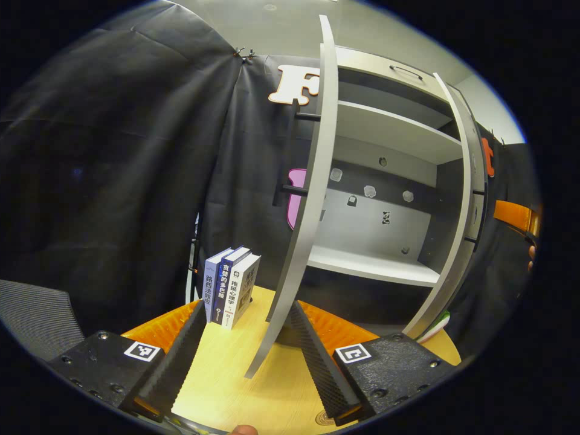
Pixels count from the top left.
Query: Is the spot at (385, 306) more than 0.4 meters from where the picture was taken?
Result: Yes.
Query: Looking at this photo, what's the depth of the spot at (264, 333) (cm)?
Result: 51.3 centimeters.
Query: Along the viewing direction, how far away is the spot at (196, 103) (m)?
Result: 0.518 meters.
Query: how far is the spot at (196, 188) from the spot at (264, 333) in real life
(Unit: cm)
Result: 62.1 centimeters.
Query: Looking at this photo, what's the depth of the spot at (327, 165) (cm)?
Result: 15.4 centimeters.
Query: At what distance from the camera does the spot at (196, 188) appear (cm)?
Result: 63.5 centimeters.
